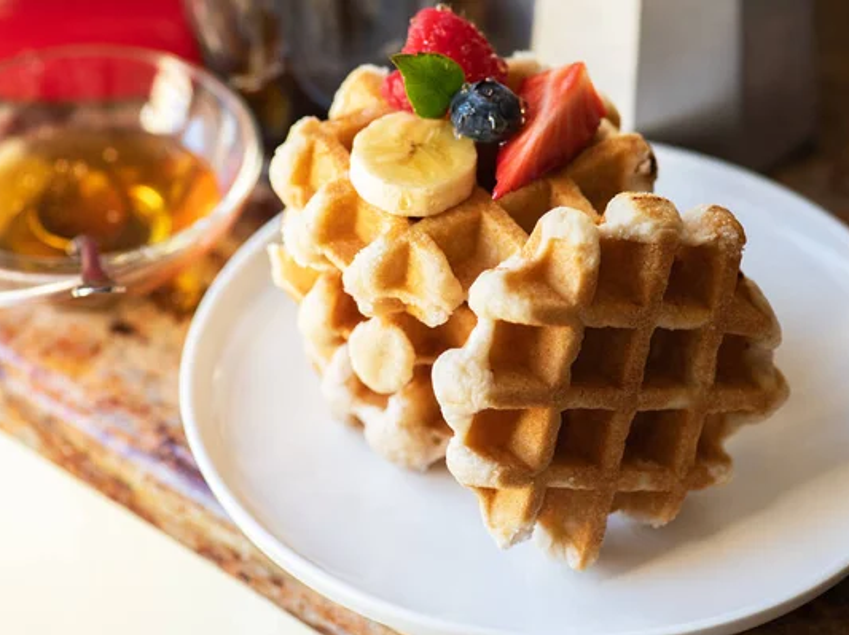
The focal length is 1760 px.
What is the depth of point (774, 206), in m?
0.522
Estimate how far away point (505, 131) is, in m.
0.430
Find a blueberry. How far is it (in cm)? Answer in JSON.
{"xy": [486, 112], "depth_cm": 42.5}
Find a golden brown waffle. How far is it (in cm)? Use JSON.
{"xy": [424, 244], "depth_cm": 41.8}
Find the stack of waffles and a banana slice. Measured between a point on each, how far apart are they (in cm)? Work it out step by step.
Stack of waffles: at (528, 327), depth ~ 40.5 cm
Banana slice: at (413, 166), depth ~ 42.9 cm
Offset across the image ~ 4.7 cm
Depth offset = 42.9 - 40.5 = 2.4 cm
Distance = sqrt(offset across the image**2 + depth offset**2) = sqrt(4.7**2 + 2.4**2) = 5.3 cm
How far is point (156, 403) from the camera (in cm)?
50.8
